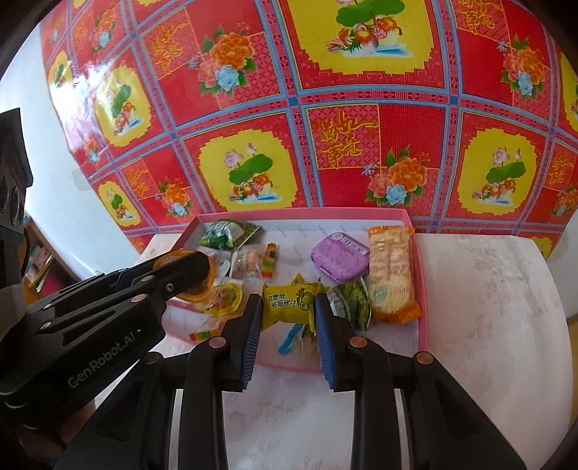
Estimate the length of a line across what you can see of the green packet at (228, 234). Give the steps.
Physical span ≈ 3.7 cm
Endpoints: (227, 249), (231, 219)
Span in the image = √((231 - 227)² + (249 - 219)²) = 30 px
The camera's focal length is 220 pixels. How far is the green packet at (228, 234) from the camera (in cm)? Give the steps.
Distance from the camera = focal length · physical span / span in the image = 220 · 3.7 / 30 = 27.1 cm
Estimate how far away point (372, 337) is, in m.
0.16
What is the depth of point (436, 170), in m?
0.18
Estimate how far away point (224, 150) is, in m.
0.22
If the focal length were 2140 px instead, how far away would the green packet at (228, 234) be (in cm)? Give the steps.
Distance from the camera = focal length · physical span / span in the image = 2140 · 3.7 / 30 = 263.9 cm
